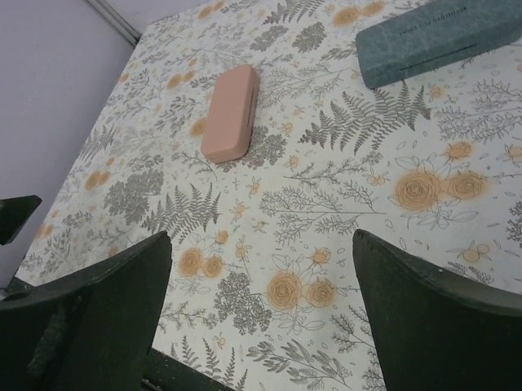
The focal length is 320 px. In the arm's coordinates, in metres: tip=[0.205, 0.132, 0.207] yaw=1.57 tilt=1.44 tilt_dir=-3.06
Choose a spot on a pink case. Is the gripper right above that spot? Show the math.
Pink case: pixel (227, 133)
Spot straight below the gripper: (370, 313)
Gap right in the image ≈ -0.145 m
Gap up in the image ≈ 0.252 m
Image right, in the arm's axes = (cos(yaw), sin(yaw)) = (cos(1.57), sin(1.57)) = (0.001, 1.000)
Image up, in the arm's axes = (-sin(yaw), cos(yaw)) = (-1.000, 0.001)
Move = gap right * image right + gap up * image up = -0.145 * (0.001, 1.000) + 0.252 * (-1.000, 0.001) = (-0.252, -0.145) m
Target = tip + move = (0.205, 0.132) + (-0.252, -0.145) = (-0.047, -0.013) m
Distance to move = sqrt((-0.252)^2 + (-0.145)^2) = 0.291 m
Lined up (within 0.02 m)? 0.291 >= 0.02, so no
